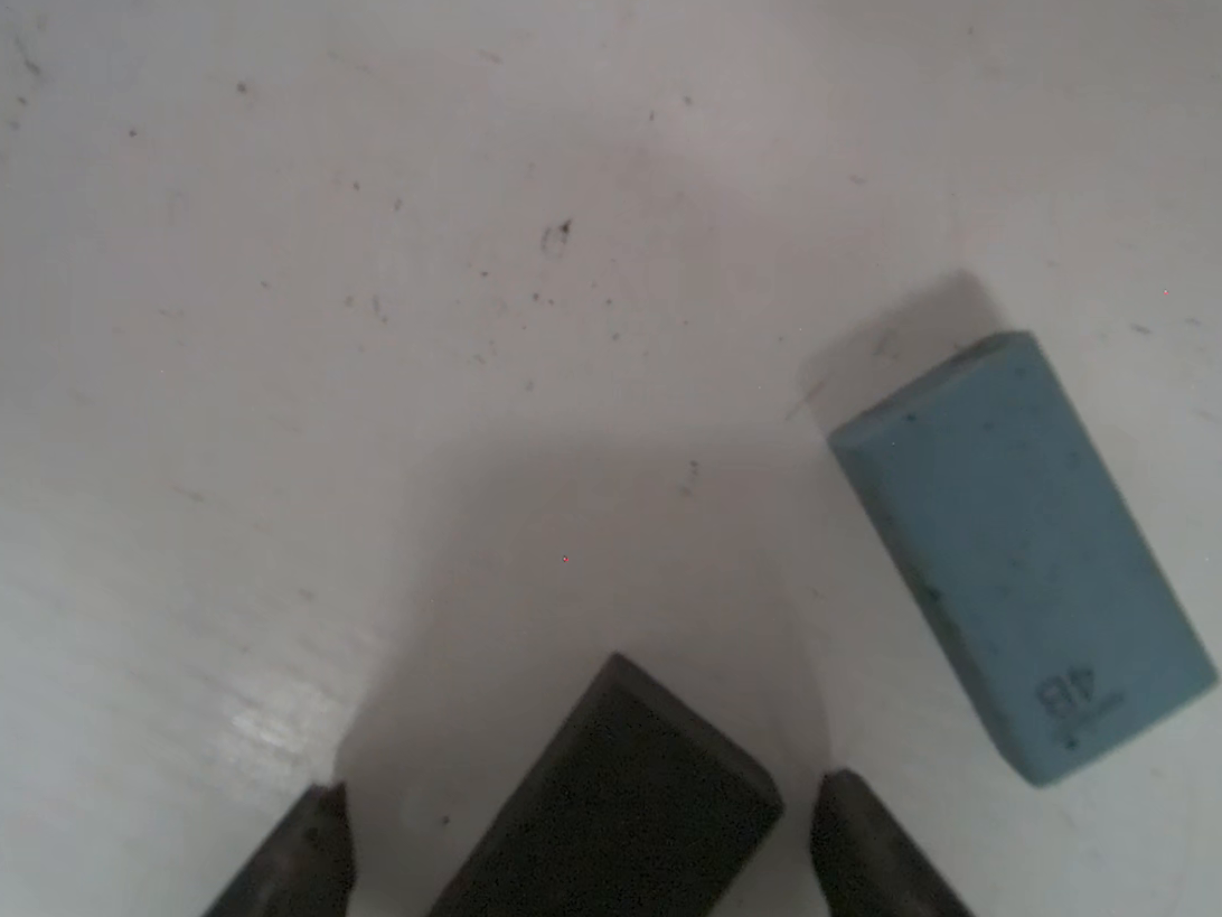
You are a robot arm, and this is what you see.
<question>If a robot used the dark eraser at (632, 824)'s position as its estimate of where the blue eraser at (969, 460) is, which way would that estimate be off in the image, right or left?</question>
<answer>Left</answer>
<question>If the robot exchanged the positions of the blue eraser at (969, 460) and the dark eraser at (632, 824), would the dark eraser at (632, 824) appear on the left or right of the blue eraser at (969, 460)?</question>
<answer>Right</answer>
